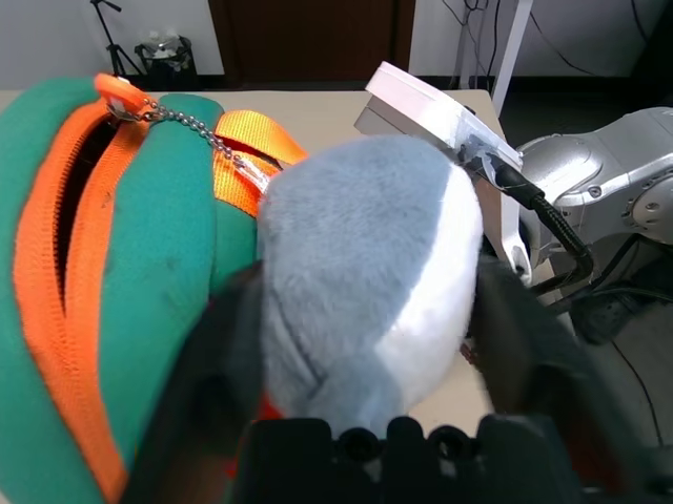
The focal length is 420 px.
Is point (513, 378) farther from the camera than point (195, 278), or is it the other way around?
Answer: Farther: point (195, 278)
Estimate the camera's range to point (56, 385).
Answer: Approximately 0.097 meters.
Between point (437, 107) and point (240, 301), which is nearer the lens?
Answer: Going with point (240, 301).
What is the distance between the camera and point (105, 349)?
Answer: That's 0.098 meters.
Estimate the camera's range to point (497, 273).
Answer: About 0.103 meters.
